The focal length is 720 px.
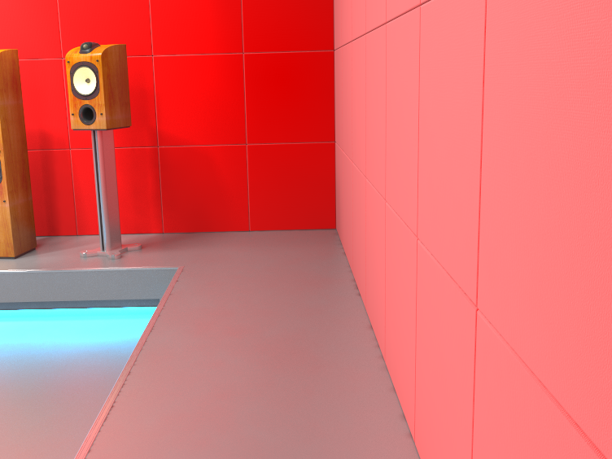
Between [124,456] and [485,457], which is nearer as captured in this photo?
[485,457]

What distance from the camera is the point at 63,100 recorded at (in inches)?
156

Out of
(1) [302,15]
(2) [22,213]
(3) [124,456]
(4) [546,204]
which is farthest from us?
(1) [302,15]

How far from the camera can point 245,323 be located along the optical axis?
2.59 m

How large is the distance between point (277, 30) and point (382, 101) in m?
1.99

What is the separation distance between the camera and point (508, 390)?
982 millimetres

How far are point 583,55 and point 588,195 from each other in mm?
136

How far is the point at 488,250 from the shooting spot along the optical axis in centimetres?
106

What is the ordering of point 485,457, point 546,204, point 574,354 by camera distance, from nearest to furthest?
point 574,354 → point 546,204 → point 485,457

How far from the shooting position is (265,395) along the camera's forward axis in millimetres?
1993

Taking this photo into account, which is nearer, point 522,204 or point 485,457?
point 522,204

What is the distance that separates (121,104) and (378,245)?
5.96ft

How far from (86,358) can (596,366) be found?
2561 millimetres

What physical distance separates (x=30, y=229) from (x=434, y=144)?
2884 mm

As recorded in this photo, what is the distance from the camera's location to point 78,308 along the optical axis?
3591 millimetres

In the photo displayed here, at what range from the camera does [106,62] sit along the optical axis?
11.2ft

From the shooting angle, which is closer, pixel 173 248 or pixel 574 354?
pixel 574 354

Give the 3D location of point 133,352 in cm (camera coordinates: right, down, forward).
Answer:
(-56, 40, 231)

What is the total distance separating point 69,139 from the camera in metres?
4.01

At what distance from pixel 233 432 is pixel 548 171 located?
3.98 ft

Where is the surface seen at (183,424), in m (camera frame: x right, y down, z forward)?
(-0.31, 0.50, 1.83)

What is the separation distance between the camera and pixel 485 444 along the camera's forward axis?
3.62ft

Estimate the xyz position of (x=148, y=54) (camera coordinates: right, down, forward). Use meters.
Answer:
(-0.87, -0.96, 3.93)
